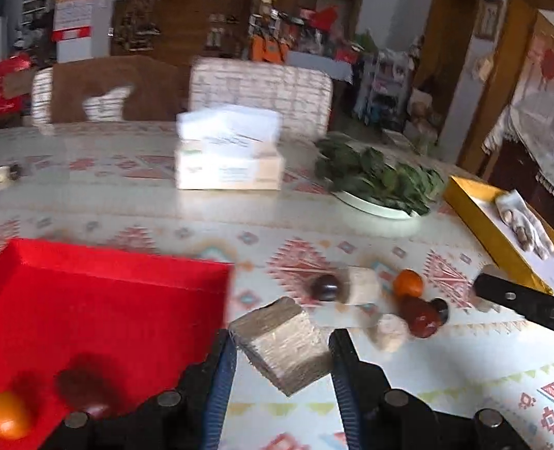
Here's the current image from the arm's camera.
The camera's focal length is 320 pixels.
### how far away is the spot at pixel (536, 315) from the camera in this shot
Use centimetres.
Somewhere near 13.7 centimetres.

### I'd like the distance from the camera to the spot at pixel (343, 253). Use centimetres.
Roughly 35.2 centimetres.

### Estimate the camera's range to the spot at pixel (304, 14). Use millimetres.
It's about 2631 millimetres away.

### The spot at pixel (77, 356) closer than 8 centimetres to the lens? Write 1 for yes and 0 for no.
0

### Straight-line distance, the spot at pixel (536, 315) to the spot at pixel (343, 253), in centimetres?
That's roughly 23.0 centimetres.

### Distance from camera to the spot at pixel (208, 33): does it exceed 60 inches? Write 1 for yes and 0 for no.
1

